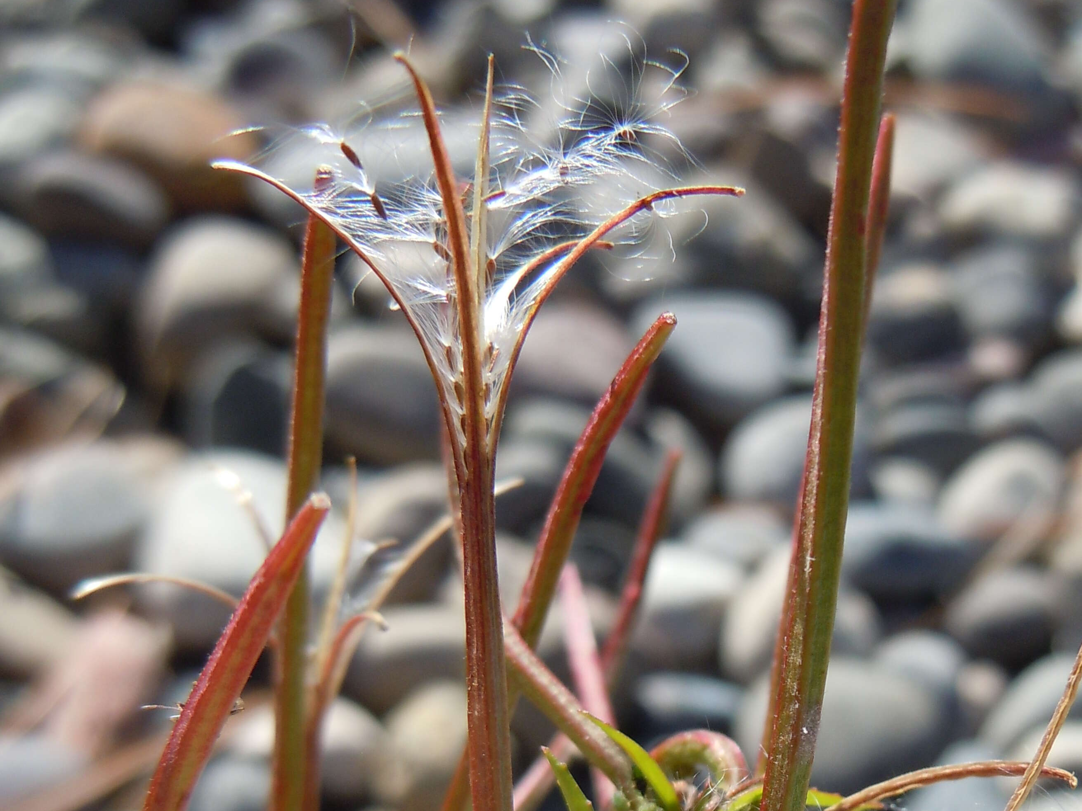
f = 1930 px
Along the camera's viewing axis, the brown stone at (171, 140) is twenty-seven centimetres out.
